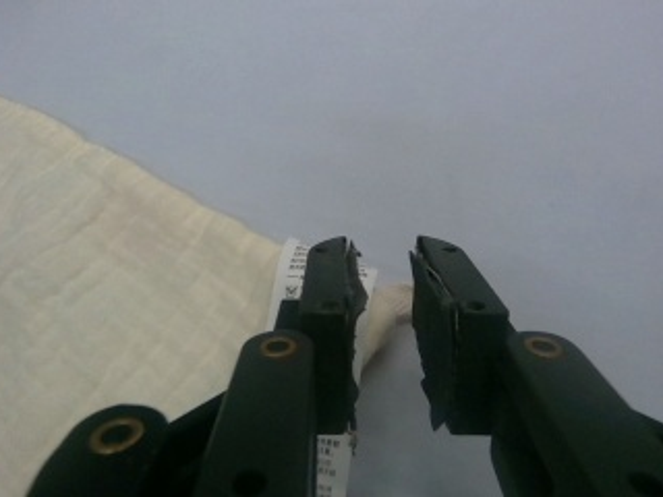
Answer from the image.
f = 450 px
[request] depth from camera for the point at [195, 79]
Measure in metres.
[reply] approximately 0.200 m
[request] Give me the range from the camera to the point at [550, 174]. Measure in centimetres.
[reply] approximately 15.3 cm
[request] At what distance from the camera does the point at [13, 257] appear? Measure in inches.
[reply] approximately 6.4 in
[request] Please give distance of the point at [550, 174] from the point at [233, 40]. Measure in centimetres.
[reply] approximately 15.2 cm
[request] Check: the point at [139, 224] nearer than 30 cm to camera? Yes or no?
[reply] yes
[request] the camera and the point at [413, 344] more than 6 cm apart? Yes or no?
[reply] yes
